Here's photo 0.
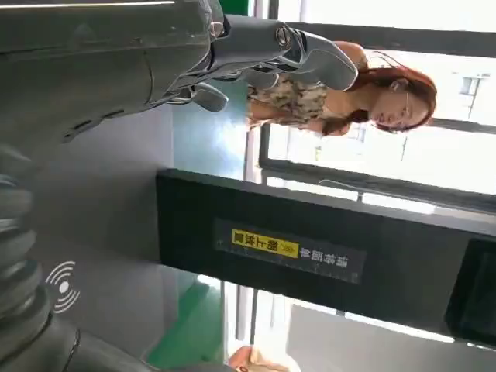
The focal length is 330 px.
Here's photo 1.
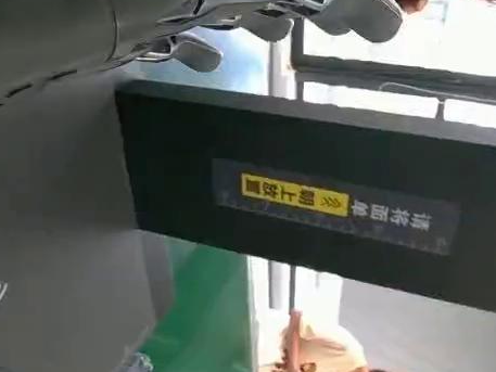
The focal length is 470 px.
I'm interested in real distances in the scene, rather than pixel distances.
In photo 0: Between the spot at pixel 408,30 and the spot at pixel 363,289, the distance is 2048 millimeters.
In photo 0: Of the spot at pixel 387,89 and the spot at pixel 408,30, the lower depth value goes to the spot at pixel 387,89.
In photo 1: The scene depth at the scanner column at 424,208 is 335 millimeters.
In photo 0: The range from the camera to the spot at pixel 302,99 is 1108 millimeters.
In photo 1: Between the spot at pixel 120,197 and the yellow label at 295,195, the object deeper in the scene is the spot at pixel 120,197.
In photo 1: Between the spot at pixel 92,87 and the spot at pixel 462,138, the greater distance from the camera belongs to the spot at pixel 92,87.
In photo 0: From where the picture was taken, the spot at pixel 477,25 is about 1787 millimeters away.
